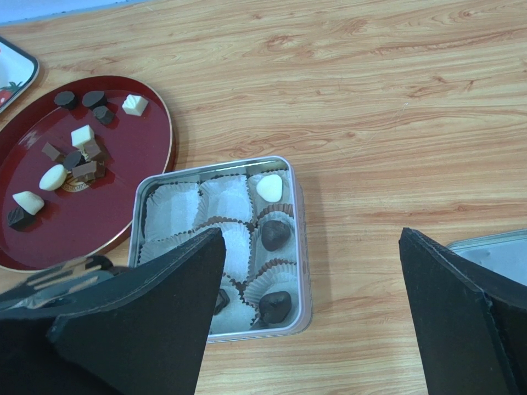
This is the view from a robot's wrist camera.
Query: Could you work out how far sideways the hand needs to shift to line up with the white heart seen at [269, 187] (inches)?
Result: left: 1.9 in
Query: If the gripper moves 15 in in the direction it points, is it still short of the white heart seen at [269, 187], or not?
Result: no
